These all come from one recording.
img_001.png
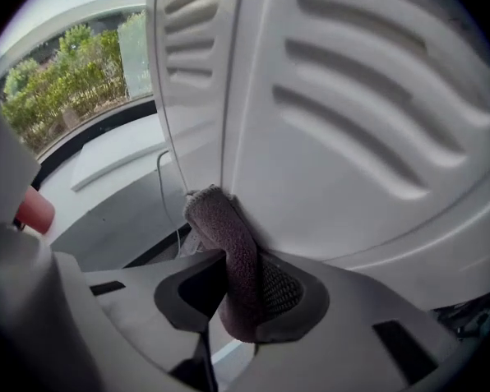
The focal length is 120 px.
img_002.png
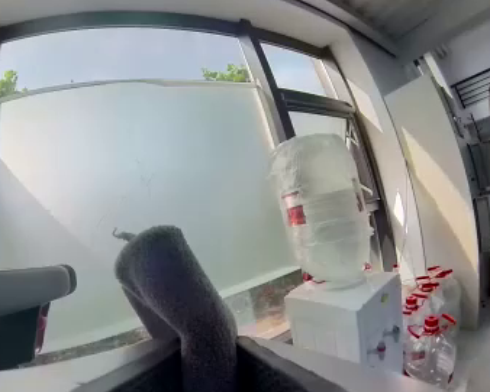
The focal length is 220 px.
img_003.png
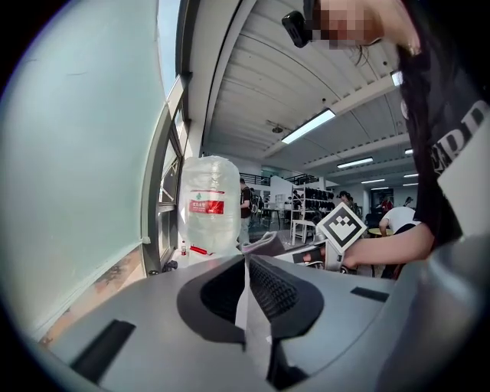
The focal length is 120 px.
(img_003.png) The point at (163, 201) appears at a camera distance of 1511 millimeters.
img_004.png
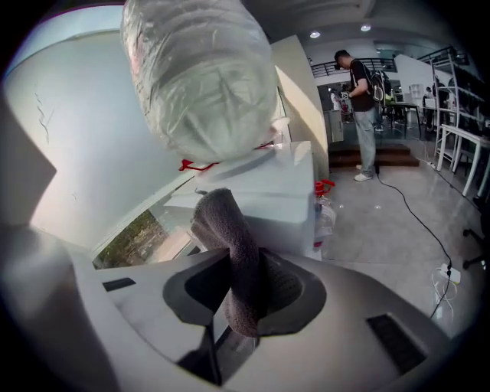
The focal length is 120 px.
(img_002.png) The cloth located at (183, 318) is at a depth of 79 millimeters.
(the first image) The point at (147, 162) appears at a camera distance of 205 millimeters.
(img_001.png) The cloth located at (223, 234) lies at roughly 75 millimeters from the camera.
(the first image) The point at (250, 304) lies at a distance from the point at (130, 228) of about 328 millimeters.
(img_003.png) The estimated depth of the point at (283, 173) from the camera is 4566 millimeters.
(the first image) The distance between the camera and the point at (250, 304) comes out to 72 millimeters.
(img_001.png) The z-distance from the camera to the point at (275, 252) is 75 millimeters.
